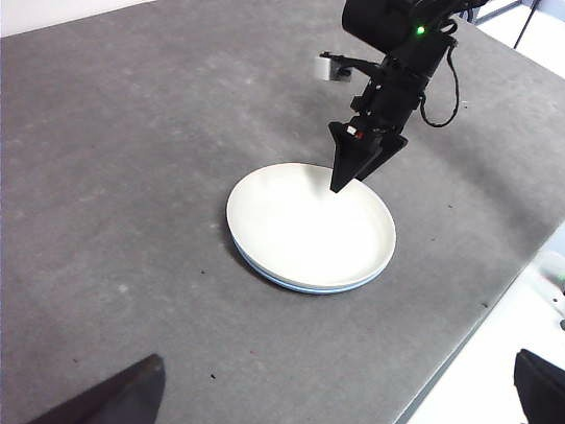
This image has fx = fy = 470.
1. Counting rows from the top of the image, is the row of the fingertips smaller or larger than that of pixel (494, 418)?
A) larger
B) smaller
B
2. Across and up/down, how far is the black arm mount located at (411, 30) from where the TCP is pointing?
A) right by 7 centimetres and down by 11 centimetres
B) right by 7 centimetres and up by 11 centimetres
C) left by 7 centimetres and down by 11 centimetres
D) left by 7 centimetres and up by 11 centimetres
B
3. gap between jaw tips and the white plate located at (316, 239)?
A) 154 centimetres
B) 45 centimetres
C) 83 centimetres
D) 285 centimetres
B
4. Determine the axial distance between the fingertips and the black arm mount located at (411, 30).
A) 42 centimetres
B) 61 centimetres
A
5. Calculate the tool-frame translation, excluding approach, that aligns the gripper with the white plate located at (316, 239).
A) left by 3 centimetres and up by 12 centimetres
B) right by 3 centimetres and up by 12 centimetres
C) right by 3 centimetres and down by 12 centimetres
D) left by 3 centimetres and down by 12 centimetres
D
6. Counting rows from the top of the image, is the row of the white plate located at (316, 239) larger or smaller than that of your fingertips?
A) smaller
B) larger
A
